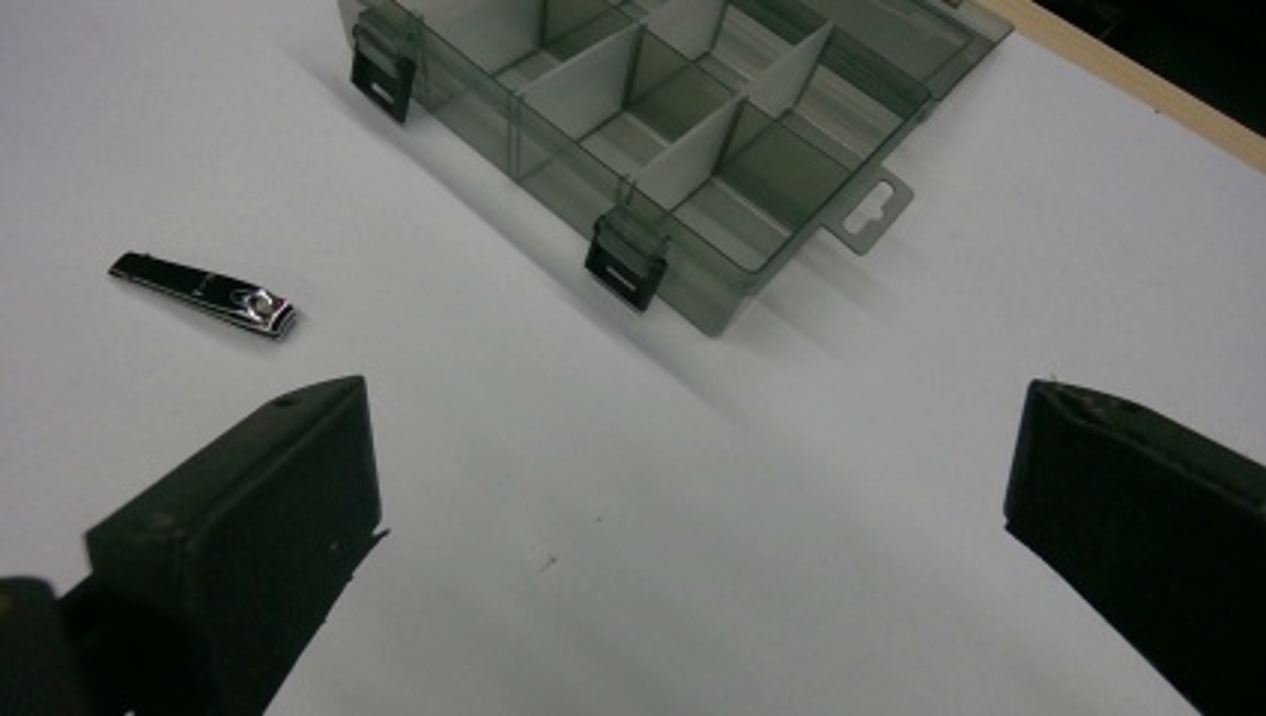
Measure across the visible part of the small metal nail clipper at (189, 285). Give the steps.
True span ≈ 5.7 cm
Edge pixels: (117, 262), (293, 320)
Apparent span = √((293 − 117)² + (320 − 262)²) = 185 px
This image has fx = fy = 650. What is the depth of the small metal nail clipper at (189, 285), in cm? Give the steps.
Depth = focal length × true span / apparent span = 650 × 5.7 / 185 = 20.0 cm
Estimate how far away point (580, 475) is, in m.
0.195
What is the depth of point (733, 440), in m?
0.210
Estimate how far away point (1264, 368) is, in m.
0.270
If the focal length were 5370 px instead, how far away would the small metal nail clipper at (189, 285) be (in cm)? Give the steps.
Depth = focal length × true span / apparent span = 5370 × 5.7 / 185 = 165.5 cm
